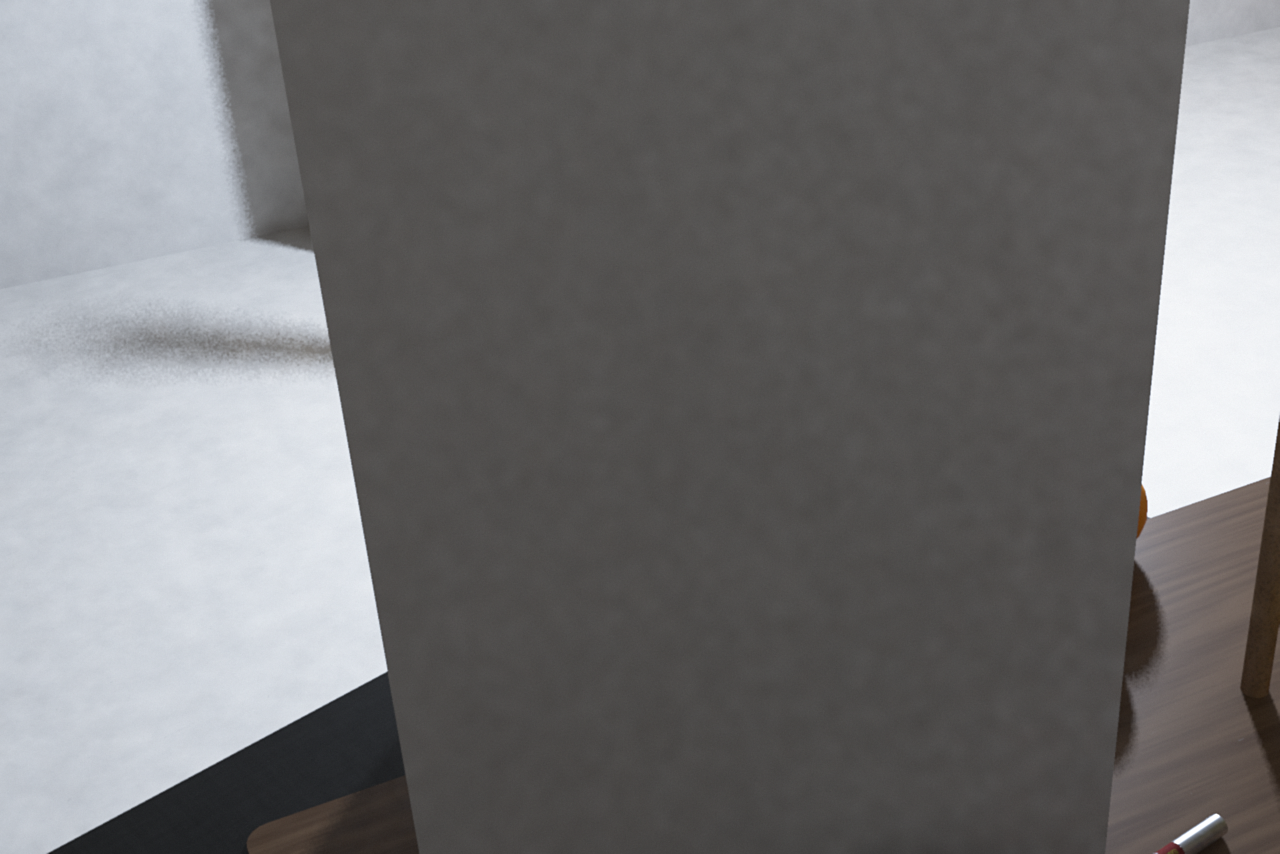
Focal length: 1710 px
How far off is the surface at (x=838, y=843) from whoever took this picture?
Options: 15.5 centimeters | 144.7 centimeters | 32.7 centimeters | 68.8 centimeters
68.8 centimeters
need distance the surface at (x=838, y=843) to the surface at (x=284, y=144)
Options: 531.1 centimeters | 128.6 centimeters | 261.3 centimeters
261.3 centimeters
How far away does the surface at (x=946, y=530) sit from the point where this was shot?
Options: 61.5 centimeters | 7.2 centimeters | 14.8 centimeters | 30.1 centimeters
61.5 centimeters
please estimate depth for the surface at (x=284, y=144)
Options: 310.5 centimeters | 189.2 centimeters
310.5 centimeters
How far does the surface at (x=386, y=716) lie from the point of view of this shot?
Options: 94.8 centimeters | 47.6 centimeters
94.8 centimeters
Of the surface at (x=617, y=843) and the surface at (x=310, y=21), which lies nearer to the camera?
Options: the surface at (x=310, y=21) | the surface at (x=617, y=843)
the surface at (x=310, y=21)
